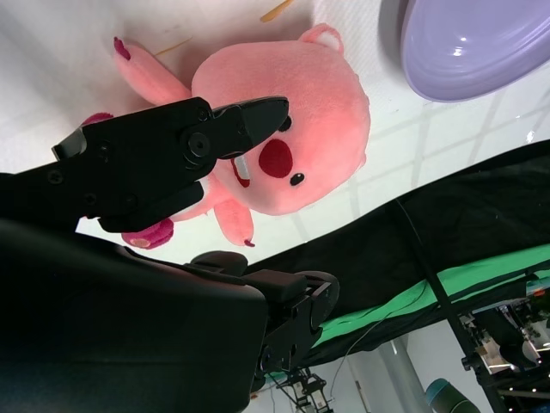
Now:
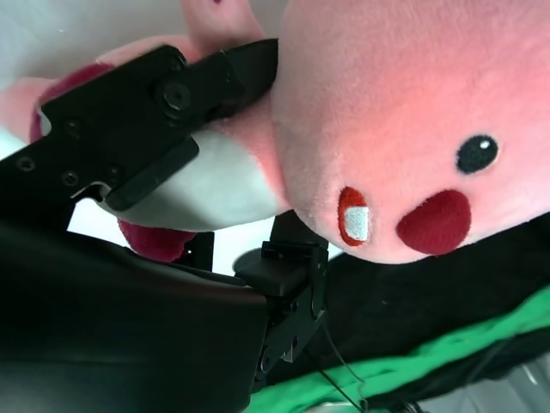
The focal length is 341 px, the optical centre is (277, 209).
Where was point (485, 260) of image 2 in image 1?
[372, 264]
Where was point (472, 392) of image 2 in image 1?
[351, 359]
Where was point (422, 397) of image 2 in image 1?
[313, 363]
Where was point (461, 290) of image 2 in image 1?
[352, 285]
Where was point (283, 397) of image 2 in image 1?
hidden
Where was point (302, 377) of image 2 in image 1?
hidden
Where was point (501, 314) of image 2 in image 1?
[376, 305]
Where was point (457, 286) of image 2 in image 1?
[350, 281]
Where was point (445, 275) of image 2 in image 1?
[343, 273]
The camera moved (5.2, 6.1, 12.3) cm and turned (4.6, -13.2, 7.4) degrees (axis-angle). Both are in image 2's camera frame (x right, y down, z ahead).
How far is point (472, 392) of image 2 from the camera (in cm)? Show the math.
In image 1: (351, 359)
Lens distortion: small
Corrected for the turn = (351, 359) rotated by (-4.6, 13.2, -7.4) degrees = (468, 391)
Disparity in x = 468 - 472 = -4 px, too small to triangulate
Estimated depth ≈ 130.6 cm
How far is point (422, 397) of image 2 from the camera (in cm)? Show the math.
In image 1: (313, 363)
Lens distortion: small
Corrected for the turn = (313, 363) rotated by (-4.6, 13.2, -7.4) degrees = (423, 396)
Disparity in x = 423 - 422 = 1 px, too small to triangulate
Estimated depth ≈ 87.8 cm
